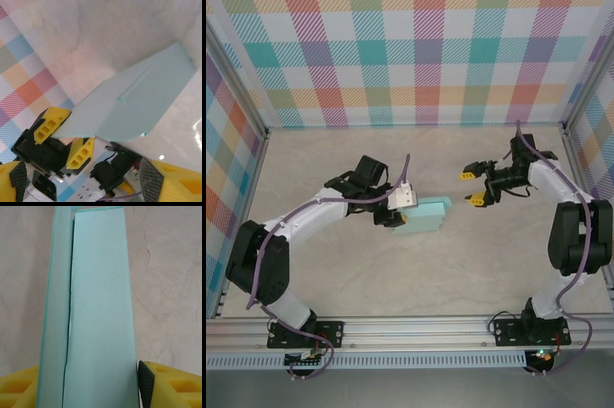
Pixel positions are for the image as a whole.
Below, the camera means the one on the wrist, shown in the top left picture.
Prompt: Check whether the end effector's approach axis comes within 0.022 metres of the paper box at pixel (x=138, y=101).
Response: no

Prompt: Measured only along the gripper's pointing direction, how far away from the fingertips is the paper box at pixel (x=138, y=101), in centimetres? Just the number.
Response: 7.3

